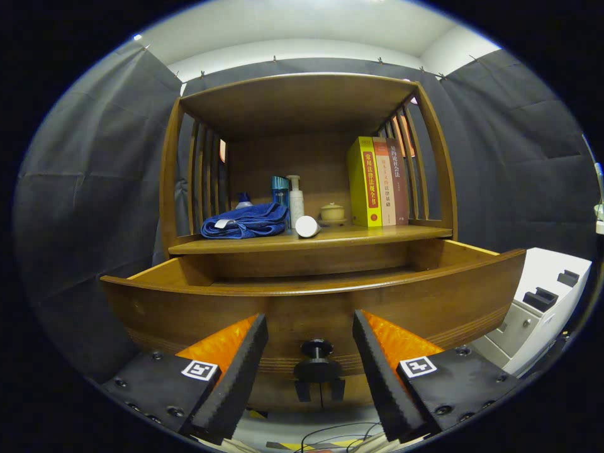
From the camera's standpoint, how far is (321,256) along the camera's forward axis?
1.678 feet

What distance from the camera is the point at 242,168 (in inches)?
27.40

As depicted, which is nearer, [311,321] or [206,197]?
[311,321]

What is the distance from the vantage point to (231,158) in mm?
693

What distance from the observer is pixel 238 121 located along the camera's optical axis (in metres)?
0.48

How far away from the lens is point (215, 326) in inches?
6.37

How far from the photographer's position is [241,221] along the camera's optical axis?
481 millimetres

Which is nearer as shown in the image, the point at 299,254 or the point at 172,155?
the point at 172,155

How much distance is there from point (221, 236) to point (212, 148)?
13.22 inches

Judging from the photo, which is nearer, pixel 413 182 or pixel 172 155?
pixel 172 155

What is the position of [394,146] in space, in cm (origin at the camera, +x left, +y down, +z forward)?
(-25.9, -26.3, 49.0)

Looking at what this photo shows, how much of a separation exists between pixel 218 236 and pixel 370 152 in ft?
1.52

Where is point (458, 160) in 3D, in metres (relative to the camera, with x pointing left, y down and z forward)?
(-0.981, -0.491, 0.923)

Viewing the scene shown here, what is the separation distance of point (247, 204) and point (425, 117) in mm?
605

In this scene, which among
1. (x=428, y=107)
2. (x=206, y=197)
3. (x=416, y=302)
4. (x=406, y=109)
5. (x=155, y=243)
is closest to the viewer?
(x=416, y=302)

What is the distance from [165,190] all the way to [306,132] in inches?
19.70

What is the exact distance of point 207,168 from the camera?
1.788 feet

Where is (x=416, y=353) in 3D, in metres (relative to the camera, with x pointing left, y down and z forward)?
(-0.061, 0.078, 0.074)

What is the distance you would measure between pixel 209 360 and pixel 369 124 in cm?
71.1

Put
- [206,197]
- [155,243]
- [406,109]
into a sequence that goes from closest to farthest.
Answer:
1. [406,109]
2. [206,197]
3. [155,243]

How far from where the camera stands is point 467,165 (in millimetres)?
914

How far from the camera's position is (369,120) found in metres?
0.52

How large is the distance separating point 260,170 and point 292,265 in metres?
0.41
